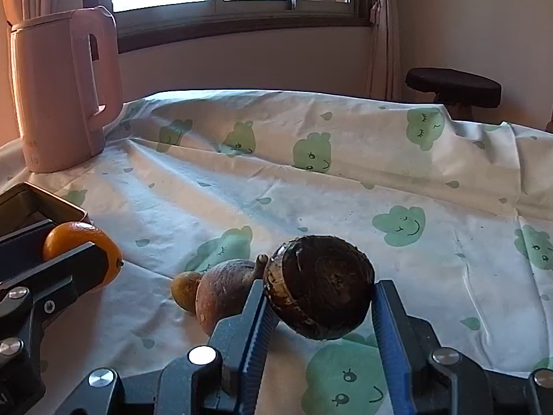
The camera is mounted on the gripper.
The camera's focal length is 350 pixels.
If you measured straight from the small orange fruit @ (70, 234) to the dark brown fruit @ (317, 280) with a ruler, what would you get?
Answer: roughly 0.108 m
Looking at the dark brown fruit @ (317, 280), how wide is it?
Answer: roughly 0.035 m
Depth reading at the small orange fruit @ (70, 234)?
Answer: roughly 0.120 m
